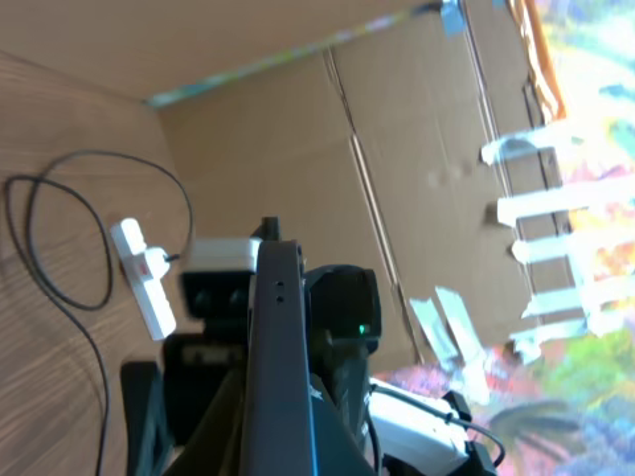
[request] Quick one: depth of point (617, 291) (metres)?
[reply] I'd estimate 1.082 metres.
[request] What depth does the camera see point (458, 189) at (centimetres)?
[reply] Point (458, 189) sits about 103.9 centimetres away.
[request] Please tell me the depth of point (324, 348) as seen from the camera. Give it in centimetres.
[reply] I'd say 24.3 centimetres.
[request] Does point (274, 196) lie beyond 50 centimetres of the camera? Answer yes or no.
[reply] Yes.
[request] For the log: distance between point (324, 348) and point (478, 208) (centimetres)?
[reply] About 89.5 centimetres, straight-line.
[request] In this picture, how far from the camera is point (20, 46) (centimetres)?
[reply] It's 53.5 centimetres away.
